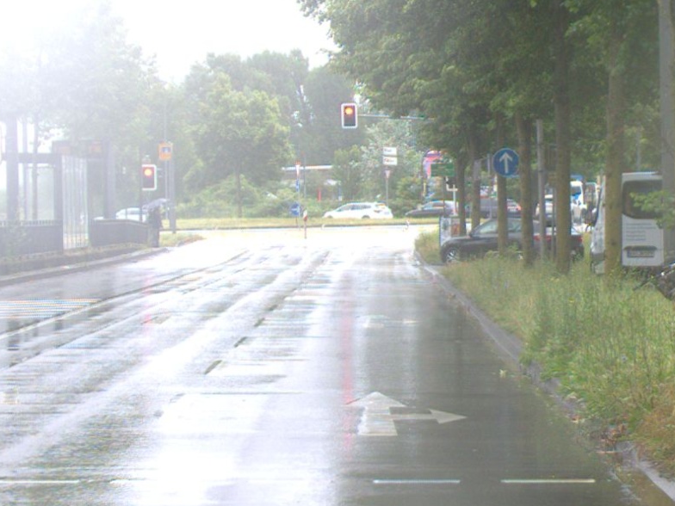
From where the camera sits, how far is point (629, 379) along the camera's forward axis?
20.9 m

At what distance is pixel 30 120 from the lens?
238 ft

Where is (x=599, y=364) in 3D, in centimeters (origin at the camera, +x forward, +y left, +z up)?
(2318, -206, -87)

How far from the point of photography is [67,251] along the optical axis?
236ft

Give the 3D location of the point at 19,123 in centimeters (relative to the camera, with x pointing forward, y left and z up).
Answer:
(7238, 779, 315)

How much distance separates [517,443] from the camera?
62324mm

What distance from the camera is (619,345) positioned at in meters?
23.1

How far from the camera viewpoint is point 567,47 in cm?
4825

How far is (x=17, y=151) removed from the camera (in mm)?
72373

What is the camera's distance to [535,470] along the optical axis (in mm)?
62446

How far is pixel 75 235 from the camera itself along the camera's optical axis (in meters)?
75.1
